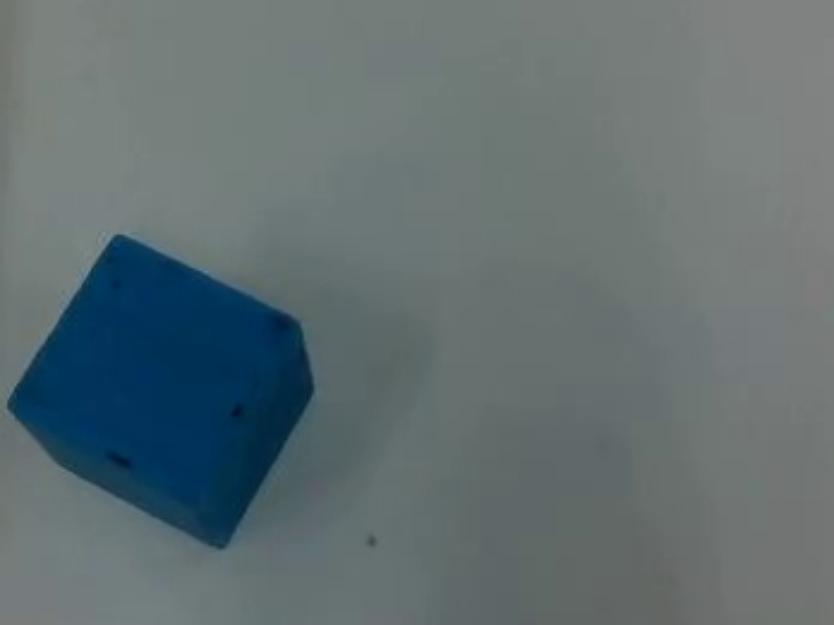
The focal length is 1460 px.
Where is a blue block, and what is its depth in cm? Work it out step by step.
Pixel: (168, 384)
Opposite edges: (55, 326), (279, 446)
Size in the image = sqrt((279 - 55)^2 + (446 - 326)^2) = 254 px
True size: about 6.1 cm
Distance from the camera = focal length * true size / size in the image = 1460 * 6.1 / 254 = 35.1 cm
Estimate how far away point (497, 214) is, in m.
0.39
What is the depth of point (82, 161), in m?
0.40
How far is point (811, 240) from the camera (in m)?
0.38
